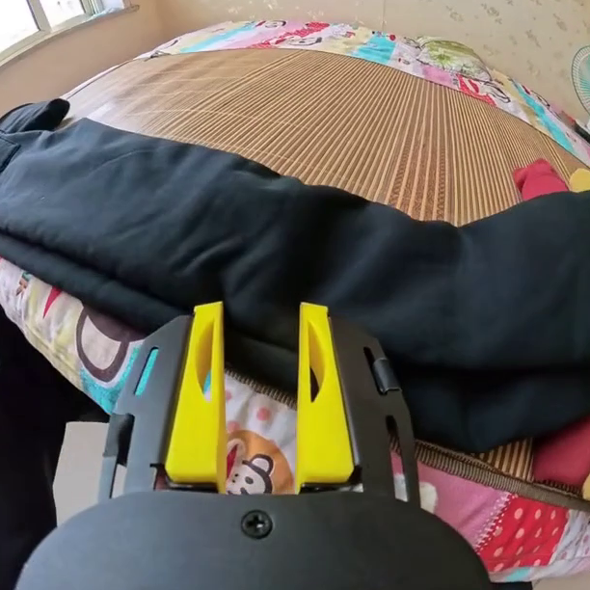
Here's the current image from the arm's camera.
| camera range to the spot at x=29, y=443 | 20.1 cm |
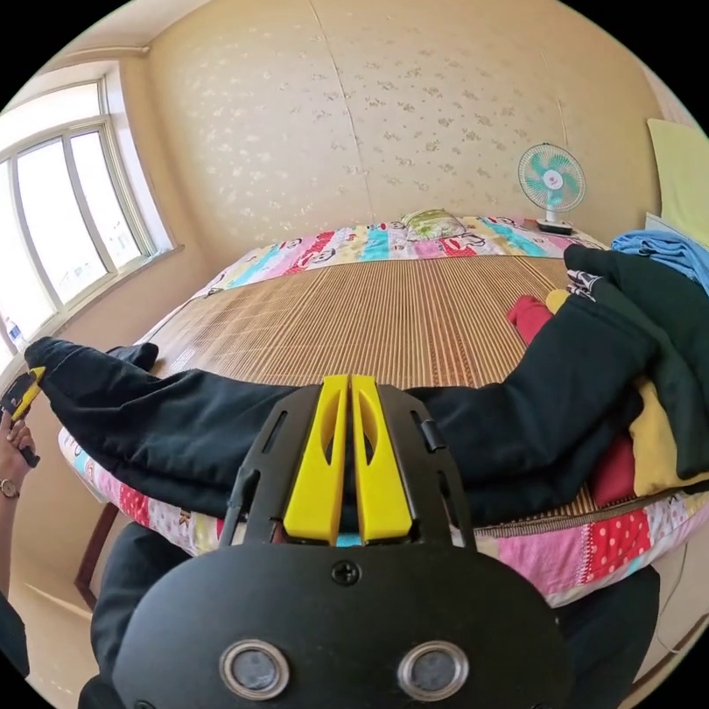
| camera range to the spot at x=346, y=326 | 53.6 cm |
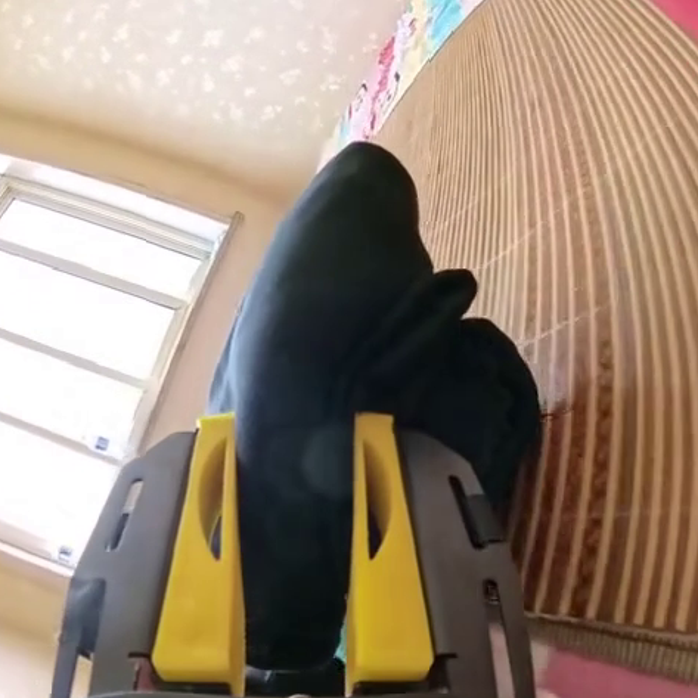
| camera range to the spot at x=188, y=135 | 181.8 cm |
